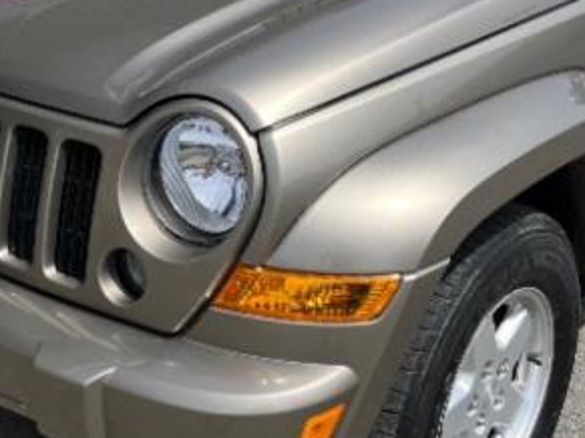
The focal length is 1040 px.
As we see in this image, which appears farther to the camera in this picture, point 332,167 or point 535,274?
point 535,274

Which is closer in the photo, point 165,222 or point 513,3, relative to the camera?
point 165,222

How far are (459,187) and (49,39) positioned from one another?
87cm

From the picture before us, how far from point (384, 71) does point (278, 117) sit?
263mm

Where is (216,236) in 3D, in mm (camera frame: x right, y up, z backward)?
(-134, -29, -1829)

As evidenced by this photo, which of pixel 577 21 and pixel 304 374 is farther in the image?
pixel 577 21

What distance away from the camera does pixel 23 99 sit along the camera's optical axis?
1997mm

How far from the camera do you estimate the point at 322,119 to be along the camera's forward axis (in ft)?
5.97

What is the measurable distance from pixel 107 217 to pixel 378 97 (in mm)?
538

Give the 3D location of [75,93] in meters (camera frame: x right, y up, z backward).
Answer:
(-0.40, 0.23, -1.92)

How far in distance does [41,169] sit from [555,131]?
3.44 ft

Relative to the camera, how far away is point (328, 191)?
181 cm

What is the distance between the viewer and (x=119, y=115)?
1.87 metres

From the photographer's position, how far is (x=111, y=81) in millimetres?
1910

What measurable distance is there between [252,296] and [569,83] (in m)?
0.94

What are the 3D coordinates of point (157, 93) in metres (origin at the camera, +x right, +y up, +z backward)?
(-0.24, 0.23, -1.85)

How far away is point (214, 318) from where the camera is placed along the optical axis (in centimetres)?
184

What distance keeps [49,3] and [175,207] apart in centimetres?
66

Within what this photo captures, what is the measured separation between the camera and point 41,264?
198 centimetres

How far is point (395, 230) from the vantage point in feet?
5.94

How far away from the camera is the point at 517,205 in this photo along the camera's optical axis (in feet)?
7.41
